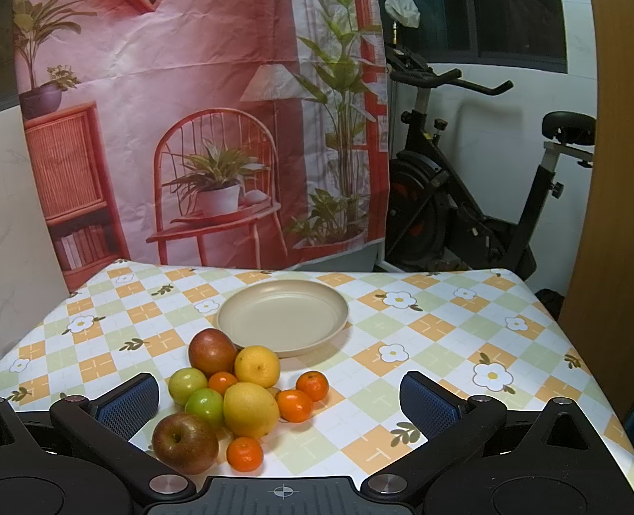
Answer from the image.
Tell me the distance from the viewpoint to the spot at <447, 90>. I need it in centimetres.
approx. 153.1 cm
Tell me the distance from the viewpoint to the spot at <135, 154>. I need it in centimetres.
approx. 92.6 cm
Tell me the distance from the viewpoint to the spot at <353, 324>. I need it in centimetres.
approx. 55.5 cm
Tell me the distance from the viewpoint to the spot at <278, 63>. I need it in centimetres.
approx. 108.0 cm
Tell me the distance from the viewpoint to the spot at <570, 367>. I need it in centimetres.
approx. 41.8 cm
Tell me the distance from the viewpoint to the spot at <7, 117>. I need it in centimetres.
approx. 85.0 cm
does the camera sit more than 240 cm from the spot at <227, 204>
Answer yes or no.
no
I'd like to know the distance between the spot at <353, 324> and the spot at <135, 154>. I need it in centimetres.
approx. 77.7 cm
